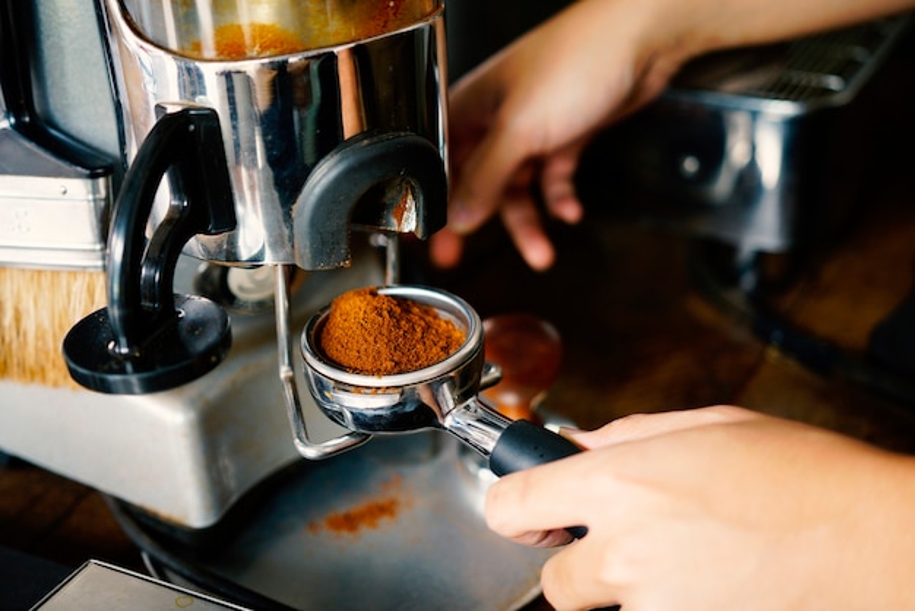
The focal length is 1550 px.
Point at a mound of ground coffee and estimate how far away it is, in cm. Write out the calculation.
Pixel: (386, 334)
Edges: (322, 329), (464, 339)
Size in pixels = √((464 - 322)² + (339 - 329)²) = 142 px
Actual size ≈ 5.7 cm
Distance from the camera = focal length × actual size / size in pixels = 1550 × 5.7 / 142 = 62.2 cm
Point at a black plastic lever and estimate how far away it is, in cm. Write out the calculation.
Pixel: (148, 268)
Edges: (127, 393), (195, 107)
Size in pixels = √((195 - 127)² + (393 - 107)²) = 294 px
Actual size ≈ 11.3 cm
Distance from the camera = focal length × actual size / size in pixels = 1550 × 11.3 / 294 = 59.6 cm
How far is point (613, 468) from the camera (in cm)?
55.5
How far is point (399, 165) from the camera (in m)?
0.596
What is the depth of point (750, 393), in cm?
89.5
